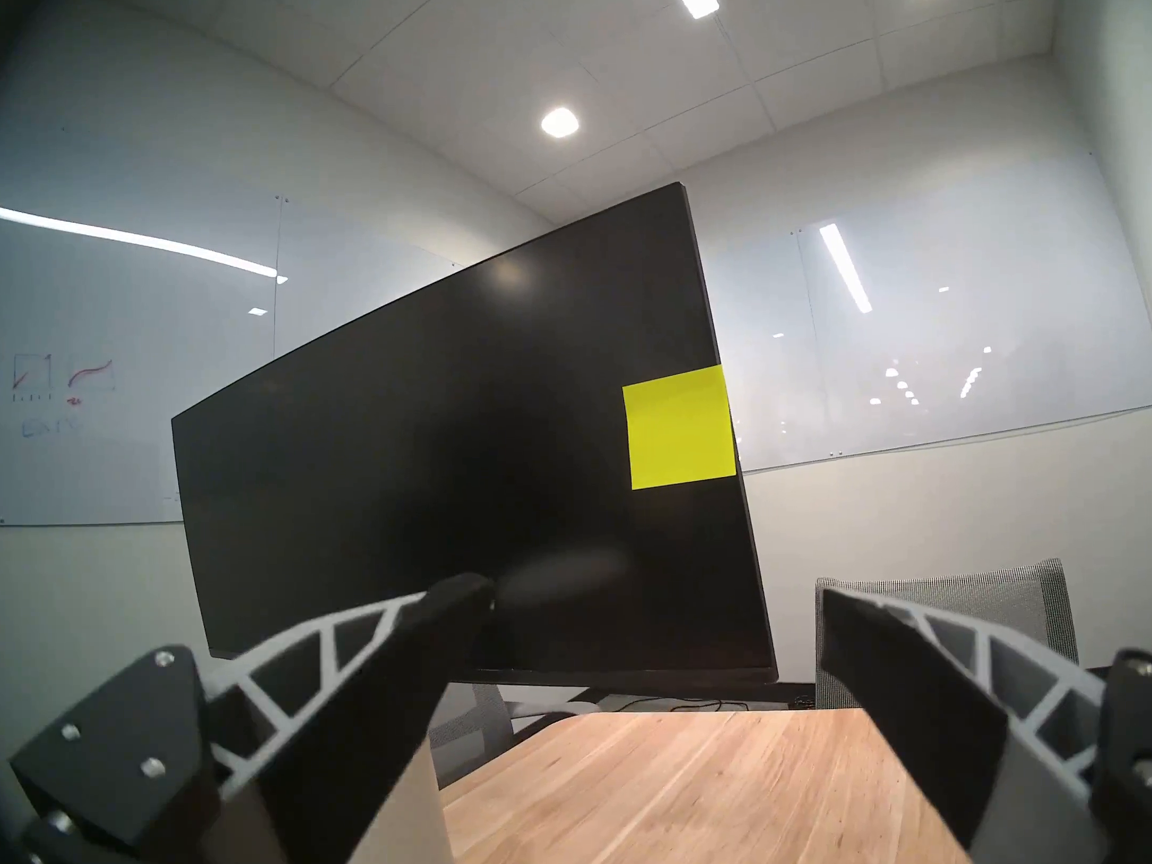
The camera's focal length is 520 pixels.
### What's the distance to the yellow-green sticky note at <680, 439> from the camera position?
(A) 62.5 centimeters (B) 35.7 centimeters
(B) 35.7 centimeters

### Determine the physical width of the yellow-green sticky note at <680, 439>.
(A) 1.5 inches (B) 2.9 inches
(B) 2.9 inches

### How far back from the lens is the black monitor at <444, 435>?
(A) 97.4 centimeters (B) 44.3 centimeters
(B) 44.3 centimeters

